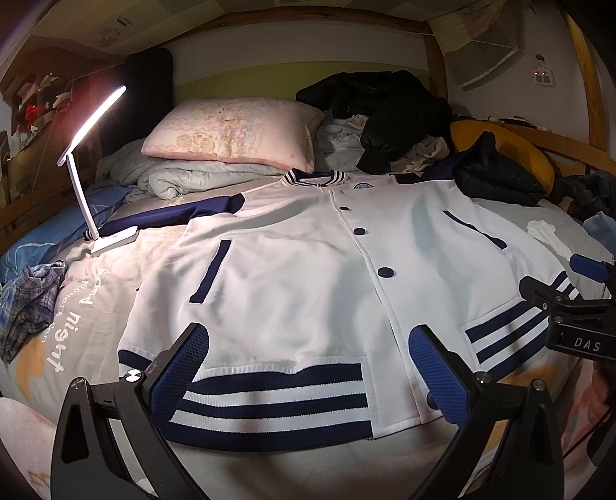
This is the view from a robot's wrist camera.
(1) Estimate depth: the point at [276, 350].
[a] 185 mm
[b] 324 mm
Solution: [a]
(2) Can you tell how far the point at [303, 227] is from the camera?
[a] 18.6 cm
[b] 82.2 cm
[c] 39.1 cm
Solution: [c]
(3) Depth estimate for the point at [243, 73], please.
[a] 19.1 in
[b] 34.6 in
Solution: [b]
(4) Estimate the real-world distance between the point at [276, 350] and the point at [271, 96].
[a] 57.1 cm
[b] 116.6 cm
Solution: [b]
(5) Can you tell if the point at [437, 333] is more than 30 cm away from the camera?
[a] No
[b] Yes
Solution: [a]
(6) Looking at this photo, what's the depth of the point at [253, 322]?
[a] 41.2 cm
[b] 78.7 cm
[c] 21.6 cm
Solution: [c]
